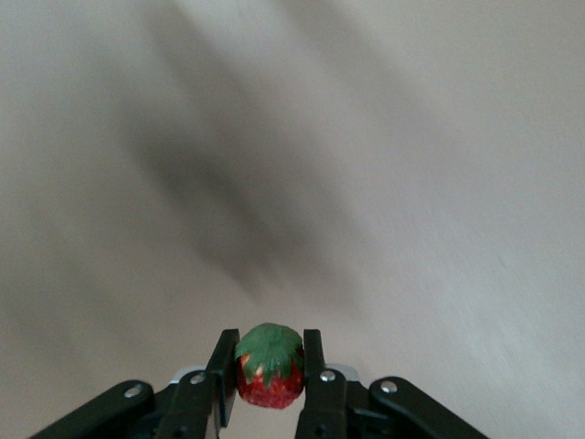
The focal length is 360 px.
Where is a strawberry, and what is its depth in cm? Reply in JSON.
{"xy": [269, 352], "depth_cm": 13.5}
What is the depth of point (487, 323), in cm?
21.3
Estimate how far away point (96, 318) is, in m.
0.257
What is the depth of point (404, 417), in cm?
9.5
